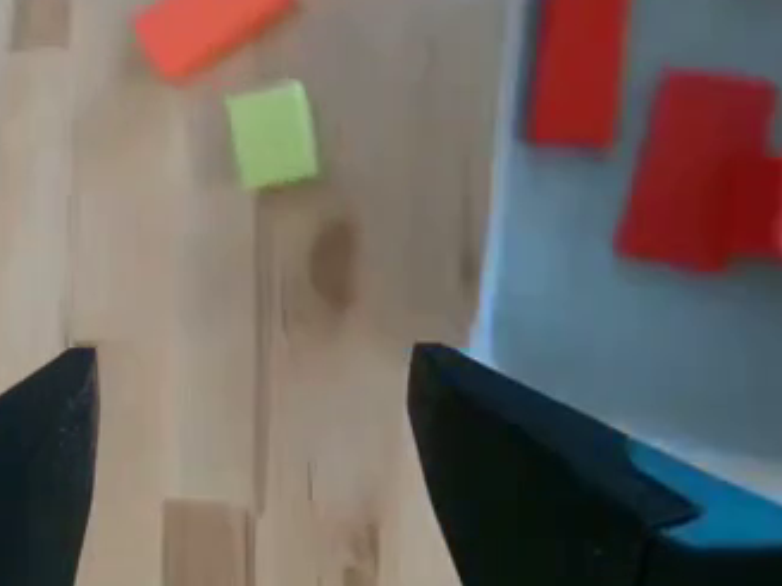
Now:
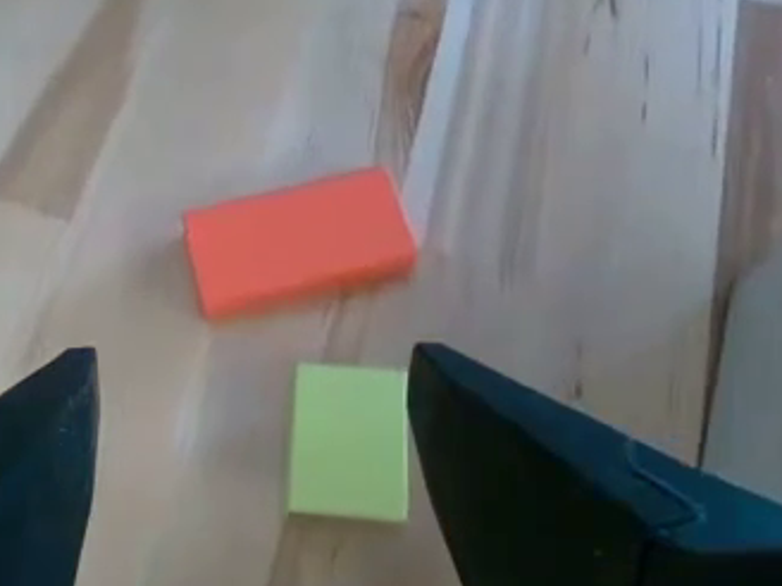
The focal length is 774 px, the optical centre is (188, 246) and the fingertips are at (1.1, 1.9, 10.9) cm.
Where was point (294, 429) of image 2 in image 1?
[235, 142]
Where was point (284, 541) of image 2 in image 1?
[258, 209]
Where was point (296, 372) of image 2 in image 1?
[228, 106]
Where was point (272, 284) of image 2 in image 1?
[205, 47]
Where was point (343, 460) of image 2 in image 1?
[273, 151]
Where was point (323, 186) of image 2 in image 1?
out of view
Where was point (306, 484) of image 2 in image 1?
[253, 172]
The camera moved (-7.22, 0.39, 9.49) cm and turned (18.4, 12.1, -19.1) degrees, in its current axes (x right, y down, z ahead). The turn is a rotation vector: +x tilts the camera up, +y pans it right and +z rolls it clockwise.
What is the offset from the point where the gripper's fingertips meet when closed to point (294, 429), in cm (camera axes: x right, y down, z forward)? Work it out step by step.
In image 1: (235, 142)
Lens distortion: small
Corrected for the turn = (235, 142) rotated by (-18.4, -12.1, 19.1) degrees = (62, 383)
Shift in x = 62 − 294 = -232 px
Pixels from centre = 62 − 188 = -126 px
Depth = (focal length × move right − pixels from centre × move ahead) ÷ shift = (774 × (-7.22) − (-126) × 9.49) ÷ (-232) = (-5588.28 − (-1195.74)) ÷ (-232) = -4392.54 ÷ (-232) = 18.9 cm
Right of the camera = (x − centre x) × depth ÷ focal length = (294 − 188) × 18.9 ÷ 774 = 2.6 cm
Down from the camera = (y − centre y) × depth ÷ focal length = (429 − 246) × 18.9 ÷ 774 = 4.5 cm
Offset = (right, down, depth) − fingertips = (2.6, 4.5, 18.9) − (1.1, 1.9, 10.9) = (1.5, 2.6, 8.0) cm
Would the fingertips close on that exact spot? no
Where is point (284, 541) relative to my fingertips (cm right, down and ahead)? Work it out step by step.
In image 1: (258, 209)
Lens distortion: small
Corrected for the turn = (258, 209) rotated by (-18.4, -12.1, 19.1) degrees = (61, 458)
Shift in x = 61 − 284 = -223 px
Pixels from centre = 61 − 188 = -127 px
Depth = (focal length × move right − pixels from centre × move ahead) ÷ shift = (774 × (-7.22) − (-127) × 9.49) ÷ (-223) = (-5588.28 − (-1205.23)) ÷ (-223) = -4383.05 ÷ (-223) = 19.7 cm
Right of the camera = (x − centre x) × depth ÷ focal length = (284 − 188) × 19.7 ÷ 774 = 2.4 cm
Down from the camera = (y − centre y) × depth ÷ focal length = (541 − 246) × 19.7 ÷ 774 = 7.5 cm
Offset = (right, down, depth) − fingertips = (2.4, 7.5, 19.7) − (1.1, 1.9, 10.9) = (1.3, 5.6, 8.8) cm
Would the fingertips close on that exact spot? no
